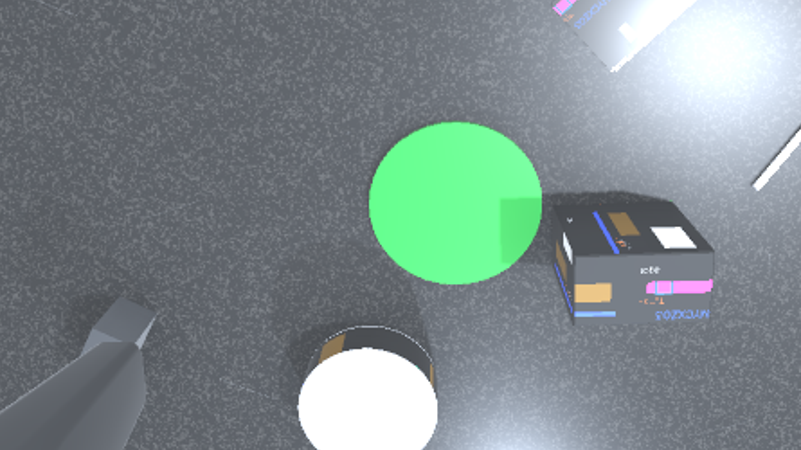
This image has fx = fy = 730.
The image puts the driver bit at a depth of 42 centimetres.
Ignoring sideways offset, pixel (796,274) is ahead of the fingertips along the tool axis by 31 centimetres.
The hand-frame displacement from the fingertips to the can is 3 centimetres to the left, 20 centimetres down and 28 centimetres forward.
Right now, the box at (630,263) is 28 centimetres from the gripper tips.
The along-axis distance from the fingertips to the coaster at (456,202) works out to 31 centimetres.
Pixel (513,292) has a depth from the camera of 45 centimetres.
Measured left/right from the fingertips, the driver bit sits 21 centimetres to the right.
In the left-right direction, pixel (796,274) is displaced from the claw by 23 centimetres to the right.
